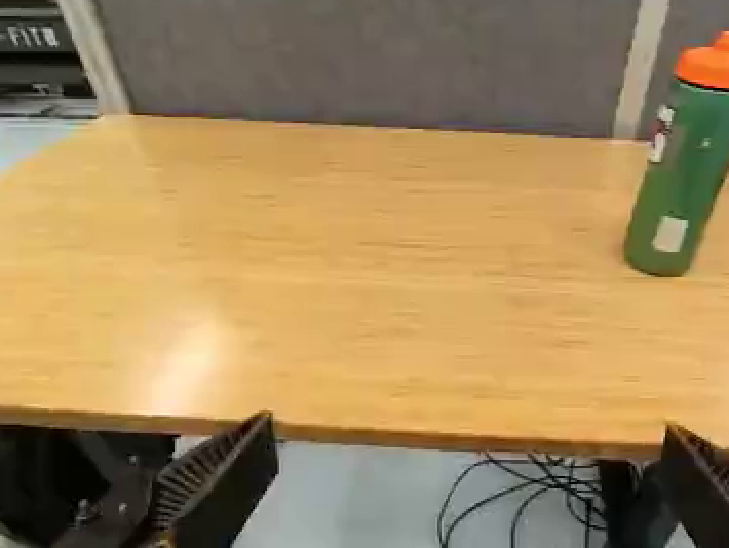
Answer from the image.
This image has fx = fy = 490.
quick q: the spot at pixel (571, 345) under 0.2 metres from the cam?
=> nope
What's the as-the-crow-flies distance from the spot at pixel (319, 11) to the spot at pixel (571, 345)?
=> roughly 0.637 metres
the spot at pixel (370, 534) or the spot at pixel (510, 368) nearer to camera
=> The spot at pixel (510, 368), it seems.
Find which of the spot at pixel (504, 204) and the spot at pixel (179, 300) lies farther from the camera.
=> The spot at pixel (504, 204) is further.
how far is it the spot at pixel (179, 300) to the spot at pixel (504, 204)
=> Around 0.371 metres, point to point.
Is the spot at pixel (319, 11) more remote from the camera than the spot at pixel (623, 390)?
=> yep
